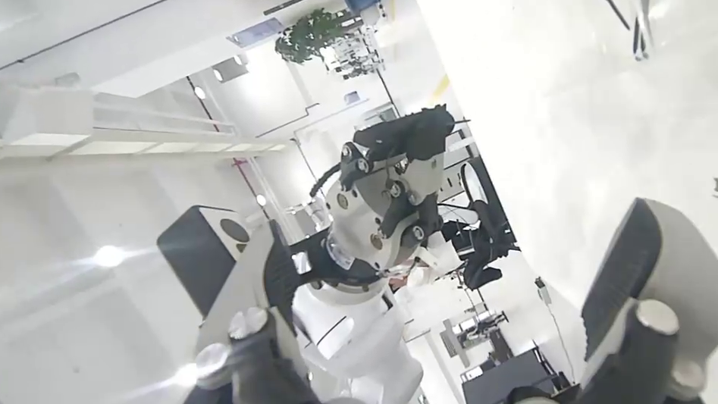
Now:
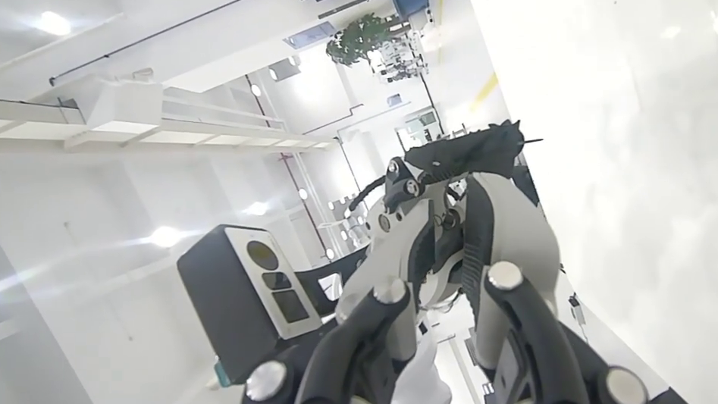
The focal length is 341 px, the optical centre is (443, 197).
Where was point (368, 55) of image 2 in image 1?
[320, 52]
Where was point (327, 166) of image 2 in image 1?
[285, 169]
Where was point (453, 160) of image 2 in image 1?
[392, 137]
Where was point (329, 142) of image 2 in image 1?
[285, 144]
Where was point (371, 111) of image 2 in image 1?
[328, 109]
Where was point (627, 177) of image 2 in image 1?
[553, 152]
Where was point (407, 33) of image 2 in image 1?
[360, 29]
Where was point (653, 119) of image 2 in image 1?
[564, 100]
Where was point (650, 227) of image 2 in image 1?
[574, 193]
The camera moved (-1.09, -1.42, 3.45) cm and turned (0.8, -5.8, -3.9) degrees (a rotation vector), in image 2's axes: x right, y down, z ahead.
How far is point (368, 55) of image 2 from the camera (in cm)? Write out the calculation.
Same point in image 1: (320, 52)
Lens distortion: small
Corrected for the turn = (320, 52) rotated by (-0.8, 5.8, 3.9) degrees = (368, 55)
Disparity in x = 368 − 368 = 0 px, too small to triangulate
Estimated depth ≈ 570.9 cm
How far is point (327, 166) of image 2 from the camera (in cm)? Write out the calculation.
Same point in image 1: (285, 169)
Lens distortion: small
Corrected for the turn = (285, 169) rotated by (-0.8, 5.8, 3.9) degrees = (327, 166)
Disparity in x = 327 − 327 = 0 px, too small to triangulate
Estimated depth ≈ 632.3 cm
